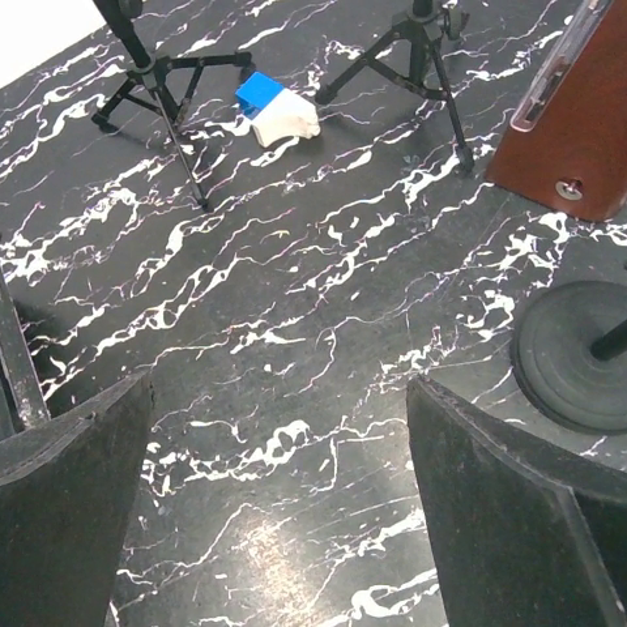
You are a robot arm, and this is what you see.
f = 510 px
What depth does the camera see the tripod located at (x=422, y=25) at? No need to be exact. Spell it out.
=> three hundred eighty-eight millimetres
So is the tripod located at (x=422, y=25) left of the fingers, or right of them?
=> right
